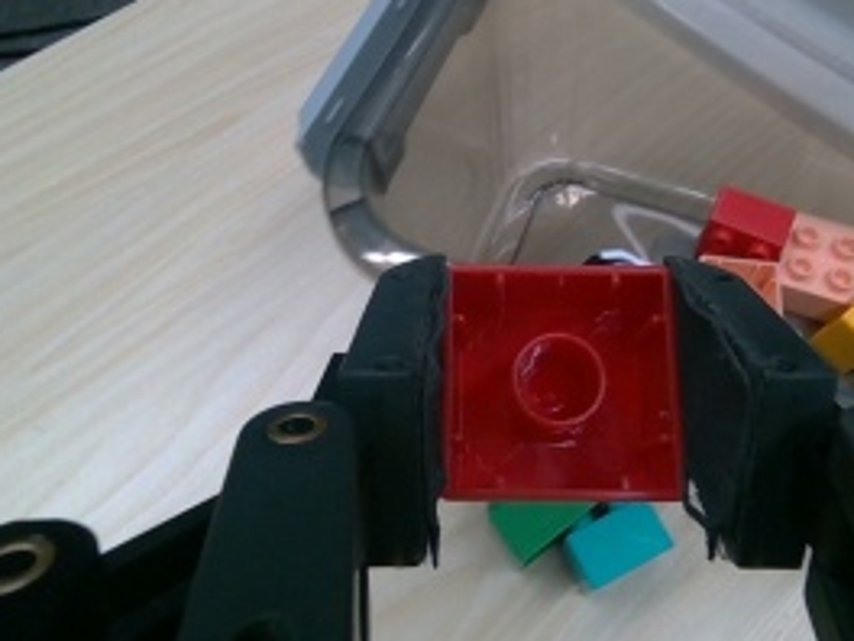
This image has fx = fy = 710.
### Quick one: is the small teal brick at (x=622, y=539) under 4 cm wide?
Yes

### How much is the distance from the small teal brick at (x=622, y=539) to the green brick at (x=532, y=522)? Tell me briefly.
Just about 3.1 cm.

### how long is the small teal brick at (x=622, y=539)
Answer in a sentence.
It's 3.2 cm long.

